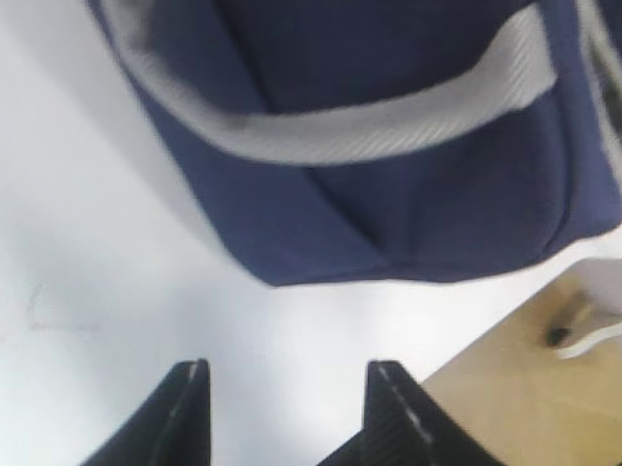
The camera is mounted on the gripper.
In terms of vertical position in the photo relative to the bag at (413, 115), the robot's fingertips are further down.
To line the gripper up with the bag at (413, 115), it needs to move 1.3 inches to the right.
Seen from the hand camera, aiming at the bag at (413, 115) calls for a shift up.
